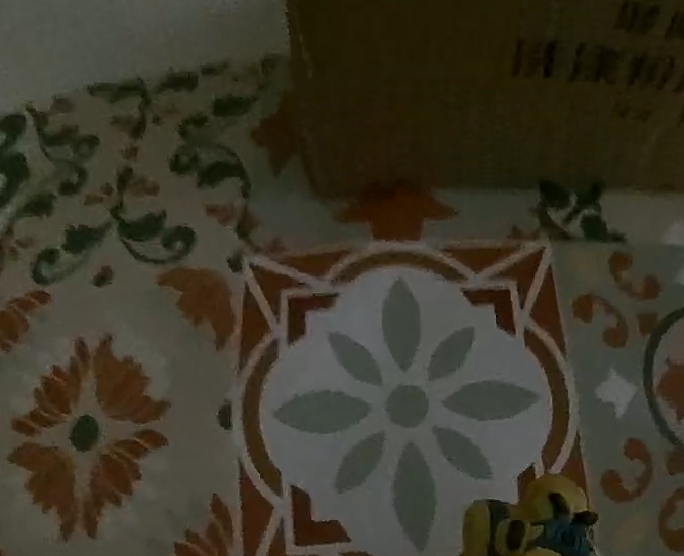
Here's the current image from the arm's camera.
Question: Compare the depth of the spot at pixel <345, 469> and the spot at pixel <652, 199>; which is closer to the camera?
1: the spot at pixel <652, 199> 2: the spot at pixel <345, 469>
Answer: 2: the spot at pixel <345, 469>

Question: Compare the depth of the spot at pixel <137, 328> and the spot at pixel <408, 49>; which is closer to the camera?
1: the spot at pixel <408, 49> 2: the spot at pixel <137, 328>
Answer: 1: the spot at pixel <408, 49>

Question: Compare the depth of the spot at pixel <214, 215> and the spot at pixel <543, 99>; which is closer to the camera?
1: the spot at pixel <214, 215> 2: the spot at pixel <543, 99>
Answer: 2: the spot at pixel <543, 99>

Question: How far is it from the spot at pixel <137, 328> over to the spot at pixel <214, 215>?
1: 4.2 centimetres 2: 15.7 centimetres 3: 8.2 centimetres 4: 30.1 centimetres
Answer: 1: 4.2 centimetres

